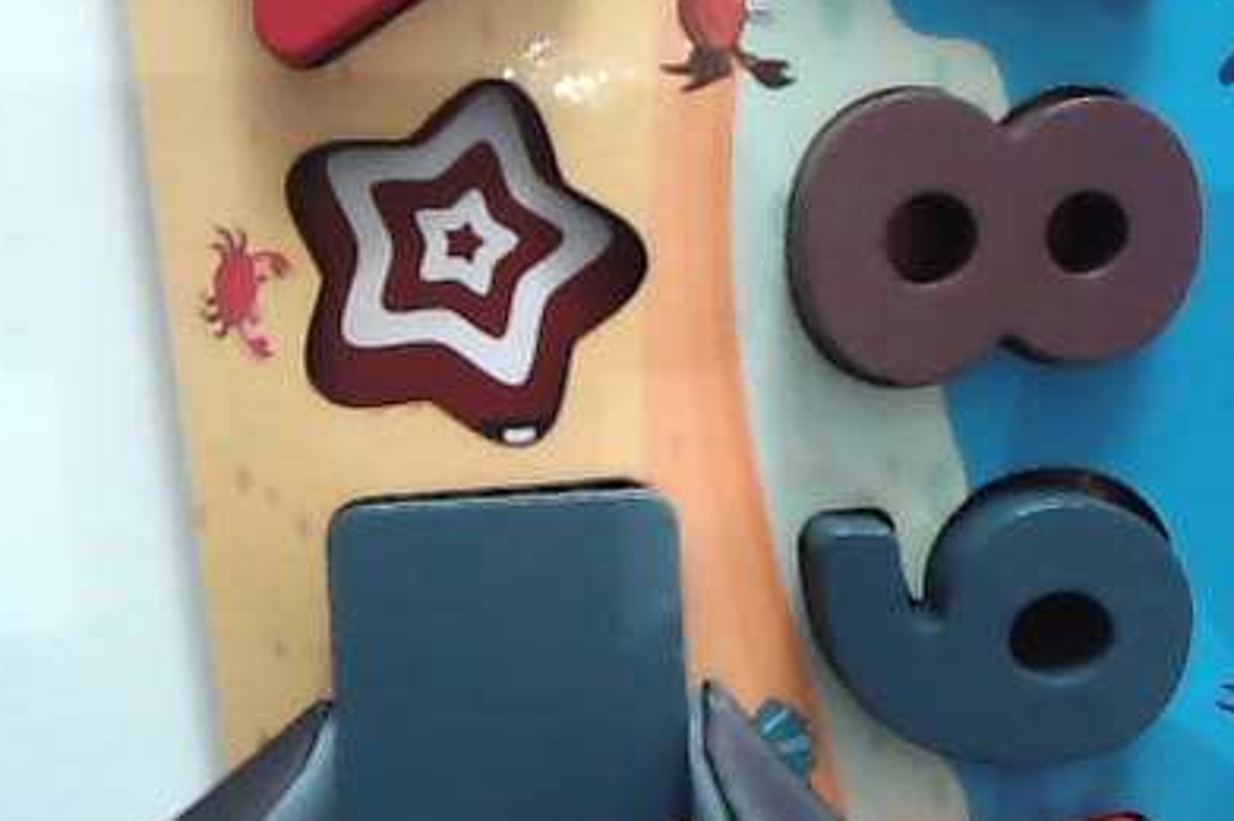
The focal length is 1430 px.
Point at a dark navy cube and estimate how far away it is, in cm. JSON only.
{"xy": [509, 620], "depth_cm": 11.5}
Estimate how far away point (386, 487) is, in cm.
14.7
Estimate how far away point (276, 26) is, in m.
0.13
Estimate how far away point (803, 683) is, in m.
0.15
